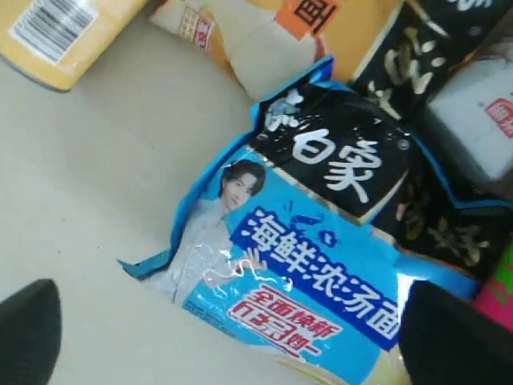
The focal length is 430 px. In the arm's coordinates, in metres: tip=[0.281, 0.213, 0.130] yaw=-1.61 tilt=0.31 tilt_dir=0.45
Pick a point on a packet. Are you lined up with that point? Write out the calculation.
Packet: at (309, 257)
Going straight down, the gripper lands at: (255, 251)
Error right in the image ≈ 0.024 m
Error up in the image ≈ 0.000 m
Image right, in the arm's axes = (cos(yaw), sin(yaw)) = (cos(-1.61), sin(-1.61)) = (-0.039, -0.999)
Image up, in the arm's axes = (-sin(yaw), cos(yaw)) = (0.999, -0.039)
Move = error right × image right + error up × image up = 0.024 × (-0.039, -0.999) + 0.000 × (0.999, -0.039) = (-0.001, -0.024) m
Target = tip + move = (0.281, 0.213) + (-0.001, -0.024) = (0.280, 0.189) m
Length of the move = √((-0.001)² + (-0.024)²) = 0.024 m
Lined up (within 0.02 m)? 0.024 ≥ 0.02, so no
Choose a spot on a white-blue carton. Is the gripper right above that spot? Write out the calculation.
White-blue carton: at (477, 106)
Going straight down, the gripper lands at: (255, 251)
Error right in the image ≈ 0.094 m
Error up in the image ≈ 0.066 m
Image right, in the arm's axes = (cos(yaw), sin(yaw)) = (cos(-1.61), sin(-1.61)) = (-0.039, -0.999)
Image up, in the arm's axes = (-sin(yaw), cos(yaw)) = (0.999, -0.039)
Move = error right × image right + error up × image up = 0.094 × (-0.039, -0.999) + 0.066 × (0.999, -0.039) = (0.062, -0.096) m
Target = tip + move = (0.281, 0.213) + (0.062, -0.096) = (0.343, 0.117) m
Length of the move = √(0.062² + (-0.096)²) = 0.114 m
Lined up (within 0.02 m)? 0.114 ≥ 0.02, so no
